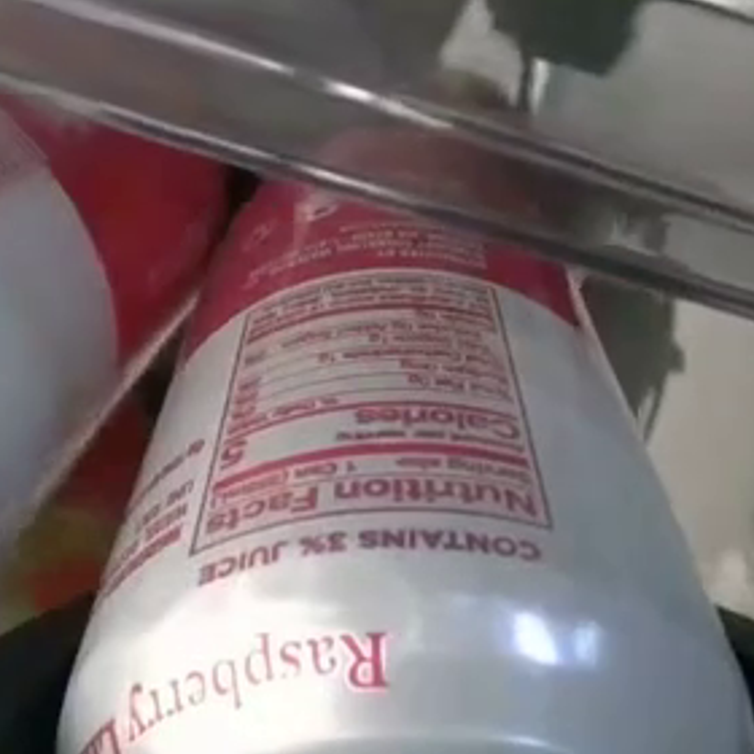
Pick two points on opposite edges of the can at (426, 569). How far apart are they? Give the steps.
Physical size ≈ 5.3 cm
Edges: (109, 569), (693, 569)
Size in the image = 693 - 109 = 584 px
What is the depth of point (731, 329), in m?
0.151
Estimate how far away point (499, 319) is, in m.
0.093
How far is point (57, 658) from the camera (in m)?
0.085
